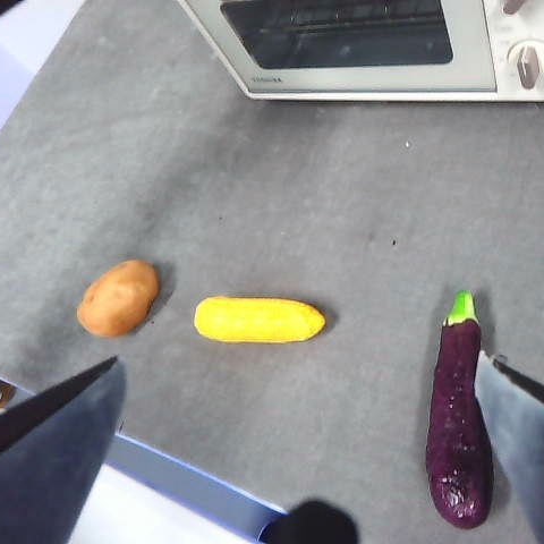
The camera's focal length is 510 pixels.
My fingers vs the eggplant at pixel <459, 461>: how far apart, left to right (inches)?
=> right: 4.1 inches
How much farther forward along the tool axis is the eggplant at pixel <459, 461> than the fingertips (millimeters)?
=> 164 millimeters
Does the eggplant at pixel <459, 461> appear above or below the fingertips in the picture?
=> below
